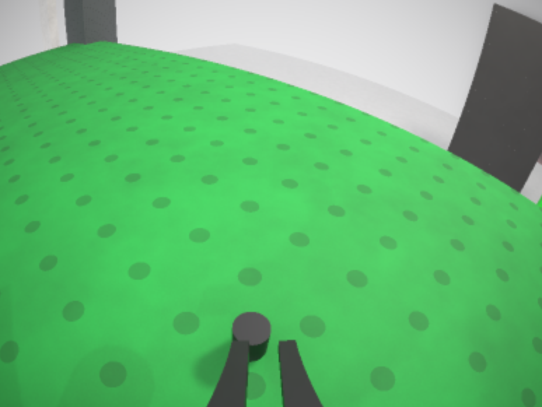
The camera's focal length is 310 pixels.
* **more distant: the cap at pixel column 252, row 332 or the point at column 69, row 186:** the point at column 69, row 186
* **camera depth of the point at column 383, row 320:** 154 millimetres
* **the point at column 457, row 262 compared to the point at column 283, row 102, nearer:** the point at column 457, row 262
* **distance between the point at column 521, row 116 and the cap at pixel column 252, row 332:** 1802 millimetres
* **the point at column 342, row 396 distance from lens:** 119 millimetres
